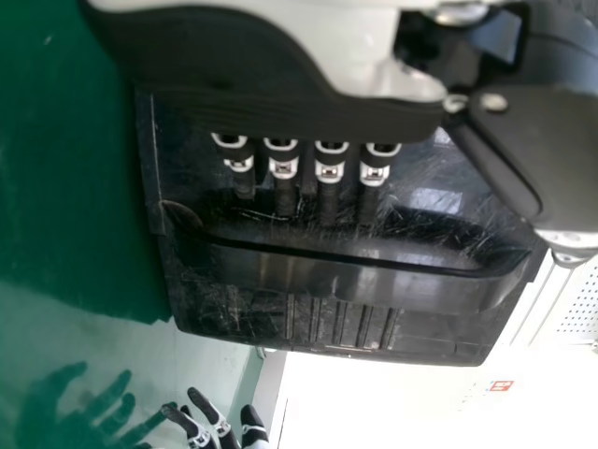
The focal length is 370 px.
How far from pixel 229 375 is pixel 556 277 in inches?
22.19

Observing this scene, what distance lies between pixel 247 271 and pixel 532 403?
2.741 feet

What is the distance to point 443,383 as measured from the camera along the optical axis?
2.296ft

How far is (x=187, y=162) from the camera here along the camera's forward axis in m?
0.175

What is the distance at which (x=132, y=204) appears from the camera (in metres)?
0.199

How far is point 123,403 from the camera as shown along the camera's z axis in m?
0.209

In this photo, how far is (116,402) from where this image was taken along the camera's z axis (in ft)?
0.653

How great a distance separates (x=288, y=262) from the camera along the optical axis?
0.179 meters

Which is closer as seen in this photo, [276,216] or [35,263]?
[35,263]

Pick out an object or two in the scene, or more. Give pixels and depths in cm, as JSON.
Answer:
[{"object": "oven handle", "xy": [347, 276], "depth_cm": 18.5}]

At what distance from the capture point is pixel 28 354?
123 millimetres

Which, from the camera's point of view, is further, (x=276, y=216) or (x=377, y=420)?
(x=377, y=420)

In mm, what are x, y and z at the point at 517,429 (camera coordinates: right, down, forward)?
(498, 511, 695)

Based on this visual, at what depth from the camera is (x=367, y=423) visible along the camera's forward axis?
0.755 metres

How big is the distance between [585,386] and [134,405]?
2.973 ft

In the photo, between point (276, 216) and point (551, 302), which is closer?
point (276, 216)

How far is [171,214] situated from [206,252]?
0.032m

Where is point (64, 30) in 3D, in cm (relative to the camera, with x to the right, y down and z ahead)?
(-9.6, -7.3, 11.6)
